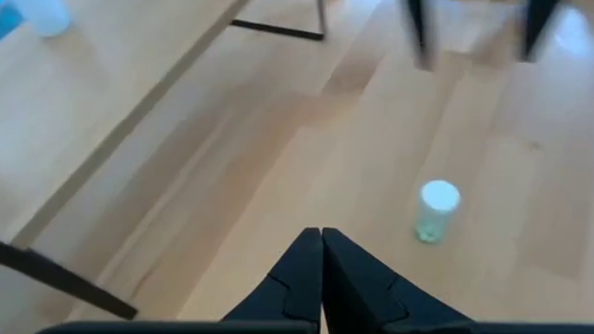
Operator: Give me the depth of the point at 91,244.
Robot: ~37.7 cm
Operator: Give me the depth of the point at 178,256.
Robot: ~35.7 cm
Operator: Give me the depth of the point at 133,297.
Robot: ~33.6 cm
Operator: Give me the depth of the point at 46,210.
Robot: ~22.5 cm
Operator: Give me the depth of the point at 110,87.
Robot: ~28.3 cm
Operator: Give me the depth of the point at 329,172.
Robot: ~39.4 cm
